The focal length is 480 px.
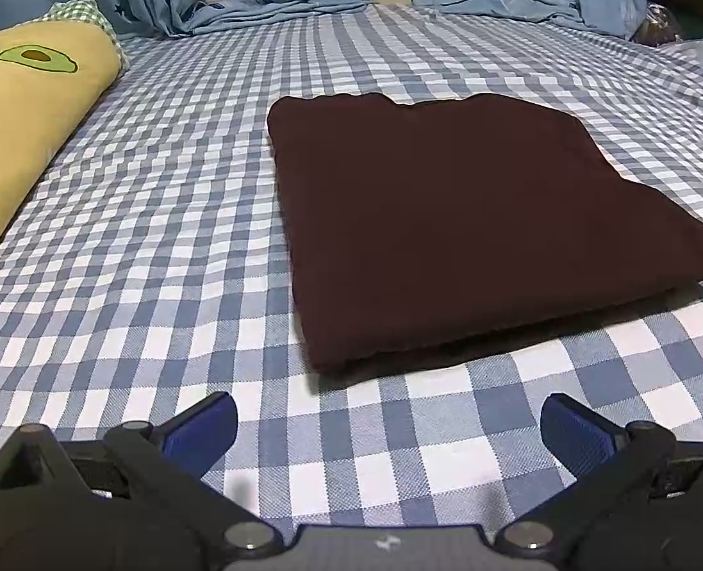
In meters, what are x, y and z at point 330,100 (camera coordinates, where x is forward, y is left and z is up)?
(0.461, 0.024, 0.189)

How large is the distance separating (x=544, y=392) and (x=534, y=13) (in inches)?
49.40

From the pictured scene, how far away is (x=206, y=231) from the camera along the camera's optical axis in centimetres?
36.0

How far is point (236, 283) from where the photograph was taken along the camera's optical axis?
0.31 metres

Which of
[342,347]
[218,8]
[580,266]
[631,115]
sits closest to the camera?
[342,347]

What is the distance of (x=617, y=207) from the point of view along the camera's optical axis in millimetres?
291

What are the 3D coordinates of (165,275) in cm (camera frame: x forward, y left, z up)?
(31.9, 13.2, 0.7)

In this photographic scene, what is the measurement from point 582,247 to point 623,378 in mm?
83

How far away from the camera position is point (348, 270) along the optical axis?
0.26 meters

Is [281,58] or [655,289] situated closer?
[655,289]

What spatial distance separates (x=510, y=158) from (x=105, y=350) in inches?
12.86

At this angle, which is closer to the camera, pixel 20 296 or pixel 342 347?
pixel 342 347

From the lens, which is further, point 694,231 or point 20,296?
point 20,296

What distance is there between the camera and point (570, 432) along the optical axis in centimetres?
11.4

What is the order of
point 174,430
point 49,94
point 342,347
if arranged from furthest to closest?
1. point 49,94
2. point 342,347
3. point 174,430

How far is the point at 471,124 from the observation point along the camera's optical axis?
1.363 feet

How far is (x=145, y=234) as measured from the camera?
363 millimetres

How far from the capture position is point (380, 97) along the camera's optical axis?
471 millimetres

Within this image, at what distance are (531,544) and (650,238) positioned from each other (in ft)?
0.90

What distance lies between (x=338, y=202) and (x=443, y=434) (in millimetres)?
168

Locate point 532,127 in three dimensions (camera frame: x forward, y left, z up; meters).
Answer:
(0.407, -0.168, 0.149)

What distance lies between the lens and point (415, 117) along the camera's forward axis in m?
0.43

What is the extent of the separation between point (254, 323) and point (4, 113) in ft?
1.37
